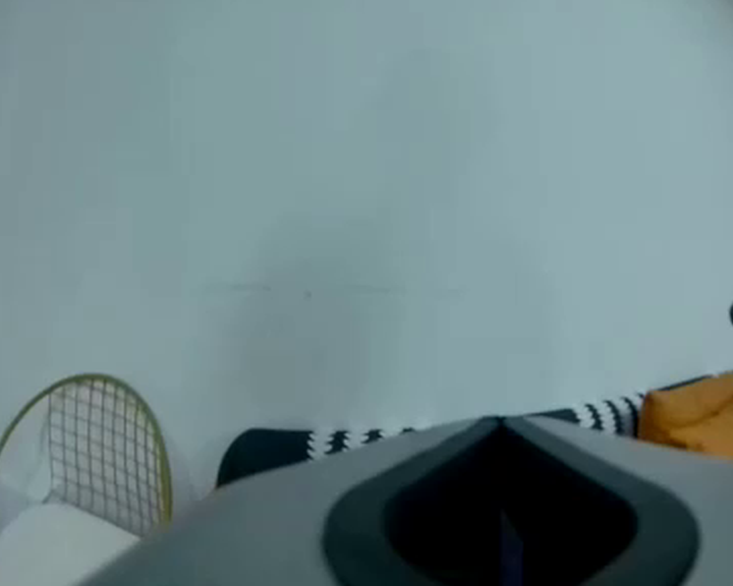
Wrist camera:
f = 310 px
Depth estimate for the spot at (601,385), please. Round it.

71cm

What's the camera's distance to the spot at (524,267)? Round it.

66cm

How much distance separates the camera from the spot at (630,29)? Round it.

52cm

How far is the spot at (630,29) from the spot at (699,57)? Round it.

42cm

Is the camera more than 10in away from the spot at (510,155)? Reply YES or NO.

YES

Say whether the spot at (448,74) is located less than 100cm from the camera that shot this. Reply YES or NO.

YES

